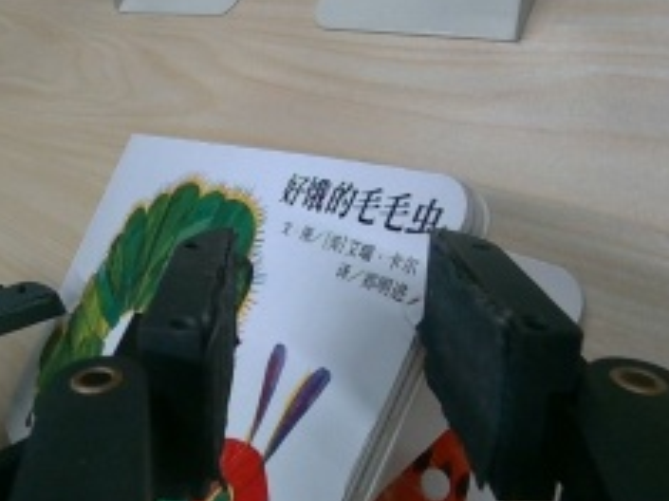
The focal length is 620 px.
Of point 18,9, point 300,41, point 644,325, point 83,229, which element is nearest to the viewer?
point 644,325

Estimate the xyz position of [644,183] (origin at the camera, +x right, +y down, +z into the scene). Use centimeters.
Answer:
(7.9, -1.7, 16.5)

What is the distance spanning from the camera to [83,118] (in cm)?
29.9

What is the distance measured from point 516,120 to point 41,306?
0.173 meters

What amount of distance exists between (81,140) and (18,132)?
0.062 metres

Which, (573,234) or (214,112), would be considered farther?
(214,112)

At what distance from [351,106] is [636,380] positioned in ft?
0.527

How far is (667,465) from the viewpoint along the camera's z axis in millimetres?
61

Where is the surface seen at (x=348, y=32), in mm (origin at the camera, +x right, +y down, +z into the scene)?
(5, -81, 229)

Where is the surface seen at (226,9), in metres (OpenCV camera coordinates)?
(-0.048, -0.106, 0.267)

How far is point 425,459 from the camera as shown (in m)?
0.166

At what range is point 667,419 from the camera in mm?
67

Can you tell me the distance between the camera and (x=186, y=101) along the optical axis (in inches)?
10.40

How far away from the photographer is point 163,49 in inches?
11.11

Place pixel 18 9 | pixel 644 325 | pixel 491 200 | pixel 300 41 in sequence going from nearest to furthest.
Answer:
pixel 644 325, pixel 491 200, pixel 300 41, pixel 18 9

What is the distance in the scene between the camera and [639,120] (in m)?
0.171

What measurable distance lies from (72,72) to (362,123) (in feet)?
0.618

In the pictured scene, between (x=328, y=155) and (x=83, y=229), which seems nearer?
(x=328, y=155)

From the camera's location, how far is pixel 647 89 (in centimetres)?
17.2

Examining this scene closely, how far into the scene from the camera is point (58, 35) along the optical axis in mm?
336

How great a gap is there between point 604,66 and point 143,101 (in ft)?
0.632

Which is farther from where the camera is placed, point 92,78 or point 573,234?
point 92,78

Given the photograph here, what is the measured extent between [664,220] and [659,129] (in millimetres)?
25
